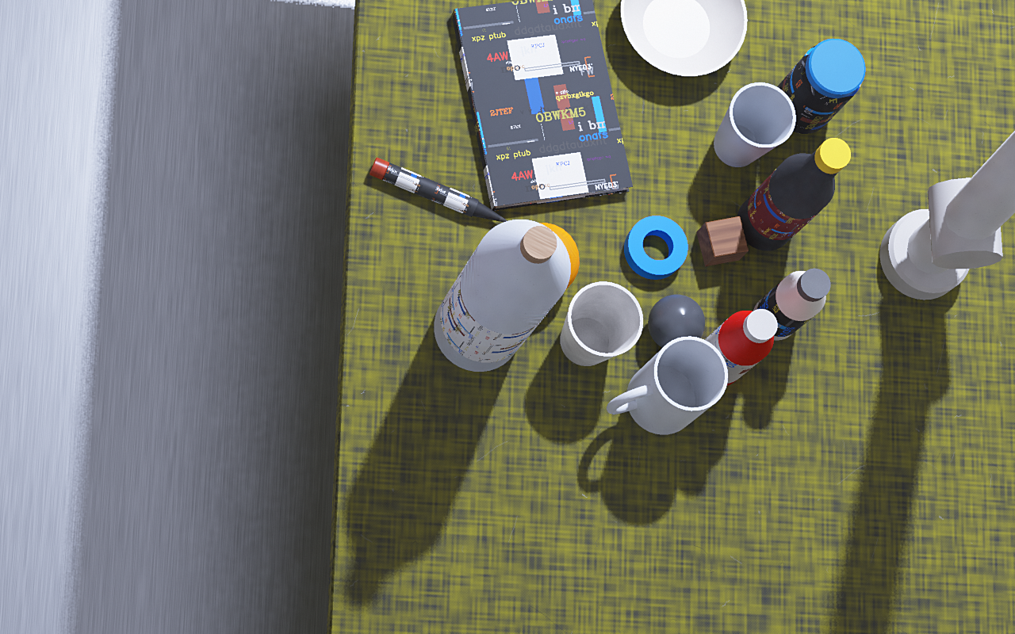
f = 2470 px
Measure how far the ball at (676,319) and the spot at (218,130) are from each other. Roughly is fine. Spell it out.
ninety-four centimetres
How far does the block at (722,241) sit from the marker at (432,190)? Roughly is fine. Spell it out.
thirty centimetres
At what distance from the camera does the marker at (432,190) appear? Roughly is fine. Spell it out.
two hundred forty-six centimetres
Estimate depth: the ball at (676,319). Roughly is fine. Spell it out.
two hundred forty-three centimetres
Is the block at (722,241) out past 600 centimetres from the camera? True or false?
false
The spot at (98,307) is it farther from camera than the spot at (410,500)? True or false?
true
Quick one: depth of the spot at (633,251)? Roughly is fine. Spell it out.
two hundred forty-eight centimetres
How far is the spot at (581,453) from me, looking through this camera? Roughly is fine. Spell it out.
two hundred forty-four centimetres
